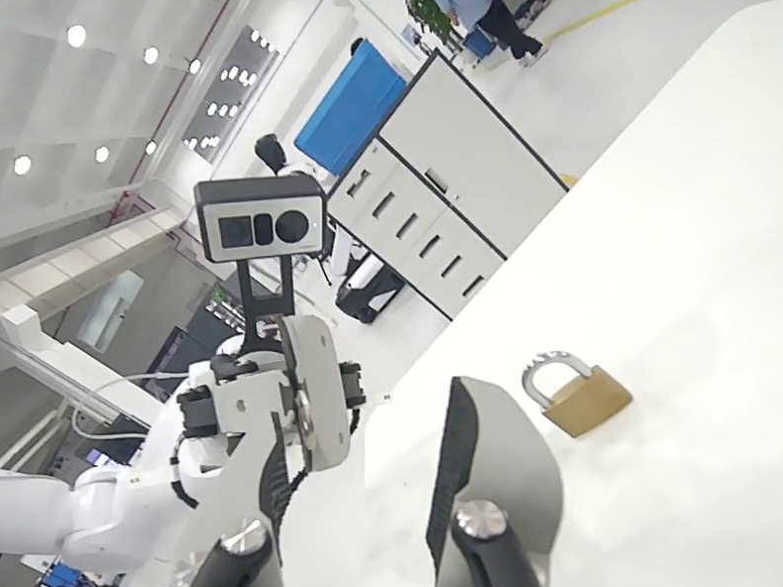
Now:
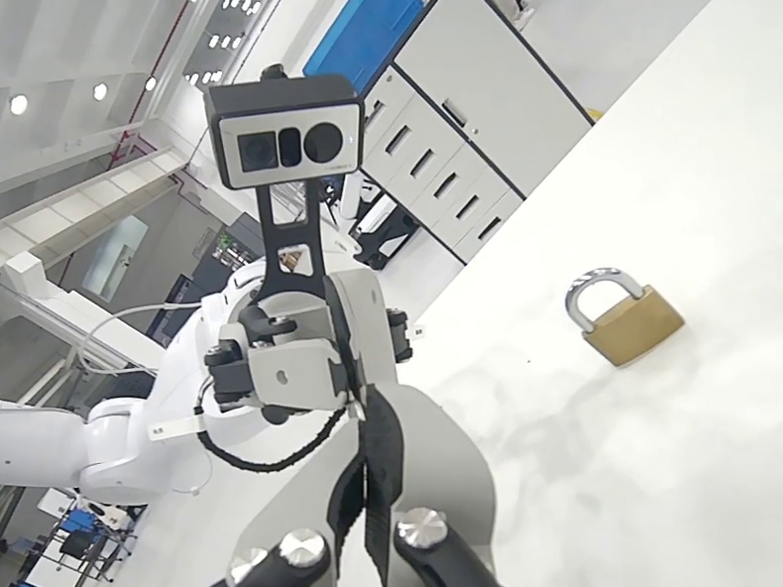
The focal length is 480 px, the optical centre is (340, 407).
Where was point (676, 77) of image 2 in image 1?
[626, 165]
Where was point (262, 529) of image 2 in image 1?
moved
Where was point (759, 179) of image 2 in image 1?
[697, 266]
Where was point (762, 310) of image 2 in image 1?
[699, 390]
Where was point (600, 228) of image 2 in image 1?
[559, 304]
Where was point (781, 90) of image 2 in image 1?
[717, 182]
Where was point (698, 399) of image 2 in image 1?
[644, 472]
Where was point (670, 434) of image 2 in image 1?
[620, 506]
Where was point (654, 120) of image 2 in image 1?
[607, 204]
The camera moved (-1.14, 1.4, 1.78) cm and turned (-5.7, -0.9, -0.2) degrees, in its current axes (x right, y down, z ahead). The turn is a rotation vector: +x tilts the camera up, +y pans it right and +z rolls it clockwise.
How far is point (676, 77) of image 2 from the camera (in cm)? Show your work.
Same point in image 1: (626, 165)
Lens distortion: too large to triangulate
Depth ≈ 40.4 cm
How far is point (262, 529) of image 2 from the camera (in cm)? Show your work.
Same point in image 1: it moved, so can't triangulate
Depth ≈ 9.3 cm
